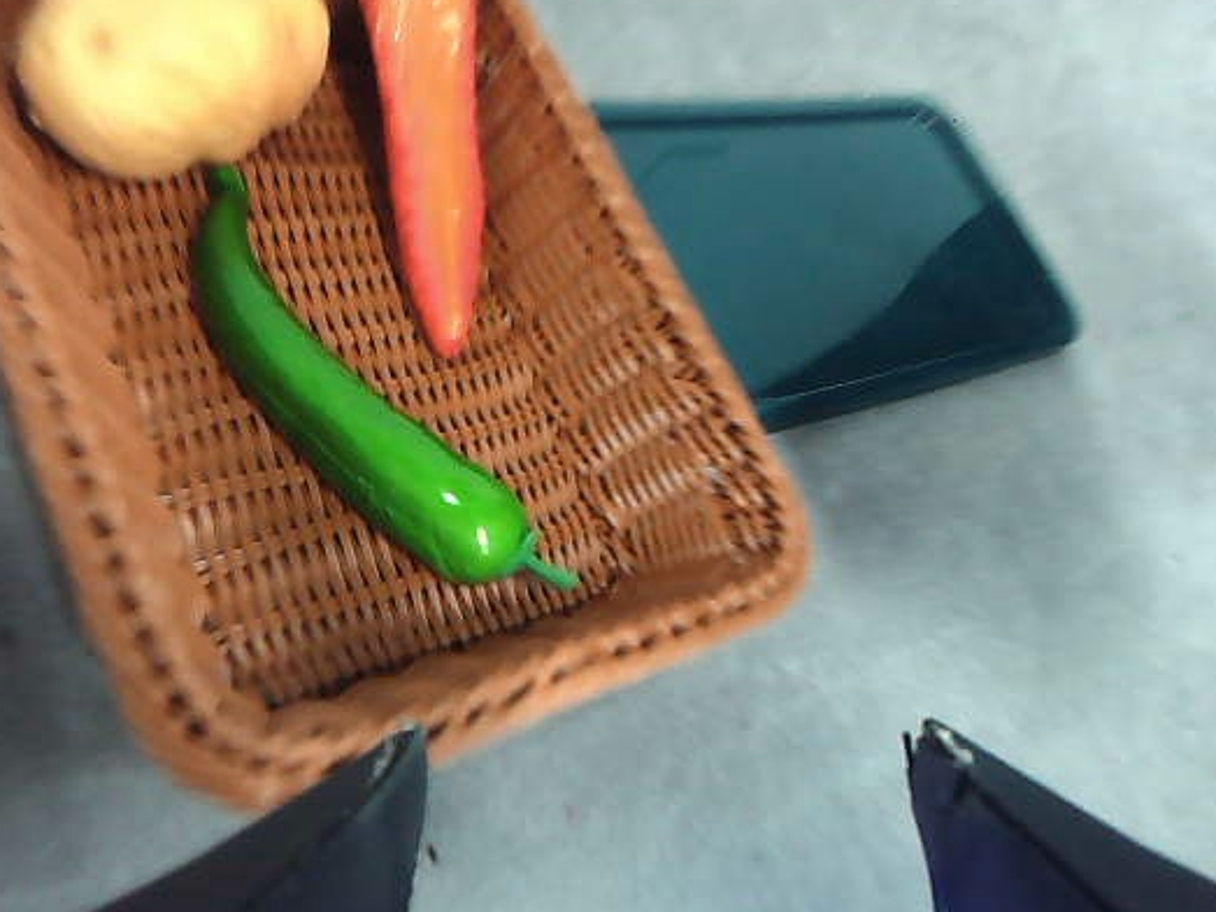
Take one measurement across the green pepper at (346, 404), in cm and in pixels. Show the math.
Real size ≈ 14.0 cm
Edge pixels: (197, 230), (497, 580)
Size in the image = sqrt((497 - 197)^2 + (580 - 230)^2) = 461 px
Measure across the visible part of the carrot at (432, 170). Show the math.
Real size ≈ 3.0 cm
Edge pixels: (388, 172), (481, 169)
Size in the image = sqrt((481 - 388)^2 + (172 - 169)^2) = 93 px
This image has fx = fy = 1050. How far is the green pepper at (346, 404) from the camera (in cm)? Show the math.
Distance from the camera = focal length * real size / size in the image = 1050 * 14.0 / 461 = 31.9 cm
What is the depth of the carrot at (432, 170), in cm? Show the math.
Distance from the camera = focal length * real size / size in the image = 1050 * 3.0 / 93 = 33.9 cm
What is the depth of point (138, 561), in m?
0.232
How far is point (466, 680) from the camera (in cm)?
26.2
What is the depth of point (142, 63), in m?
0.293
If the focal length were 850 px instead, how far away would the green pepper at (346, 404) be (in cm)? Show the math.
Distance from the camera = focal length * real size / size in the image = 850 * 14.0 / 461 = 25.8 cm
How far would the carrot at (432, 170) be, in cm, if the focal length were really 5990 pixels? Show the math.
Distance from the camera = focal length * real size / size in the image = 5990 * 3.0 / 93 = 193.2 cm
